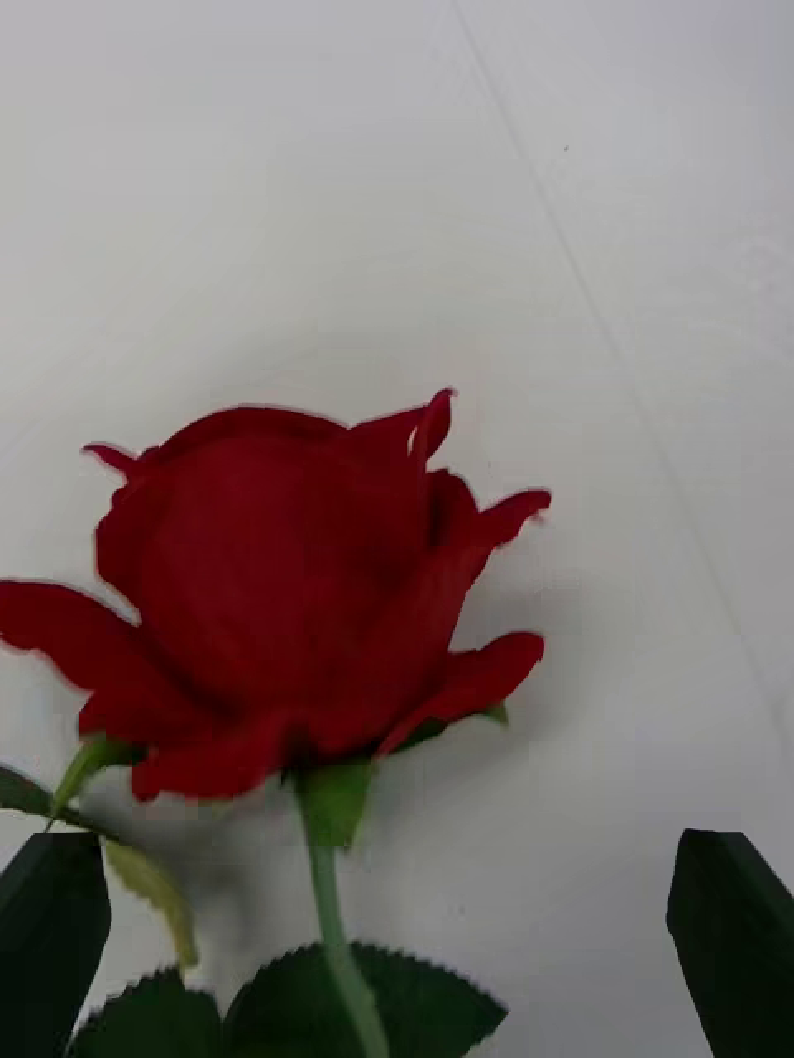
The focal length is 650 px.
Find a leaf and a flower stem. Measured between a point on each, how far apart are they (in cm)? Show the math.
Leaf: at (133, 868), depth ≈ 13.4 cm
Flower stem: at (356, 997), depth ≈ 13.6 cm
Offset across the image ≈ 5.5 cm
Depth offset = 13.6 − 13.4 = 0.2 cm
Straight-line distance = √(offset across the image² + depth offset²) = √(5.5² + 0.2²) = 5.5 cm
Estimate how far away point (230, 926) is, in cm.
14.0
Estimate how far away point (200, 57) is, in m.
0.18
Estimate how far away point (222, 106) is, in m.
0.18
